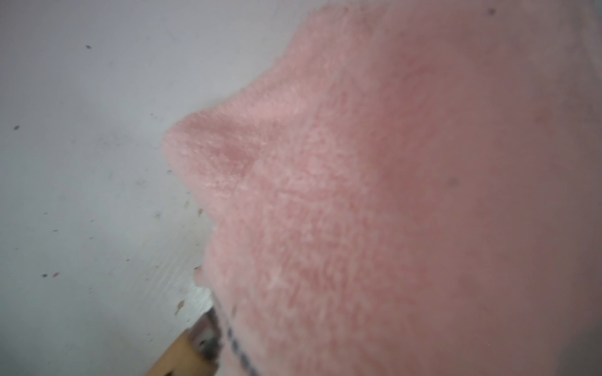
* **depth reading for pixel (172, 31):** 17.7 cm.
* **depth reading for pixel (196, 77):** 16.8 cm.
* **distance from pixel (101, 353) to pixel (172, 31):** 24.0 cm.
* **pixel (139, 34) z distance from camera:** 18.1 cm.
* **closer to camera (pixel (169, 323) vs pixel (142, 25)):** Pixel (169, 323).
